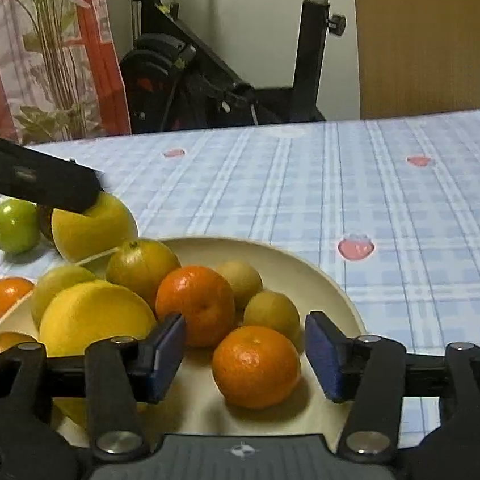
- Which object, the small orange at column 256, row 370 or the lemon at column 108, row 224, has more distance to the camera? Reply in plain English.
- Of the small orange at column 256, row 370 and the lemon at column 108, row 224, the one with the larger depth is the lemon.
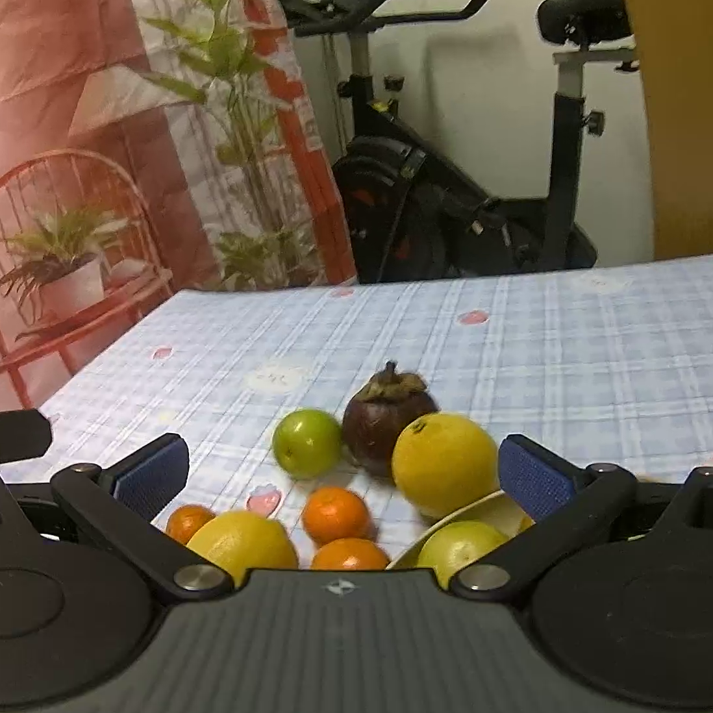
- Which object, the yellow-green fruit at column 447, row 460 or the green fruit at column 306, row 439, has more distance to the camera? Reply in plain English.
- Of the yellow-green fruit at column 447, row 460 and the green fruit at column 306, row 439, the one with the larger depth is the green fruit.
